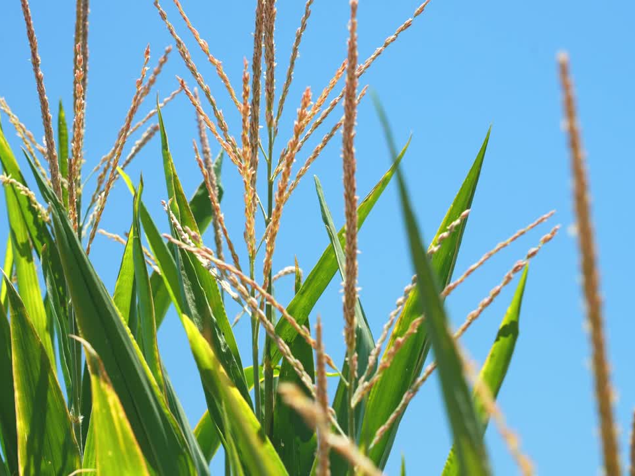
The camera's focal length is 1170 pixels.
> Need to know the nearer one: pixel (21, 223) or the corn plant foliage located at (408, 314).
the corn plant foliage located at (408, 314)
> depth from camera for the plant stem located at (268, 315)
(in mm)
1065 mm
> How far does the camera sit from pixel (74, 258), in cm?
95.4 cm
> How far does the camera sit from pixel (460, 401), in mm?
623 mm
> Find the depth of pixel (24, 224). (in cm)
132.4 cm
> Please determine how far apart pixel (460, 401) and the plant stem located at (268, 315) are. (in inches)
17.9 in
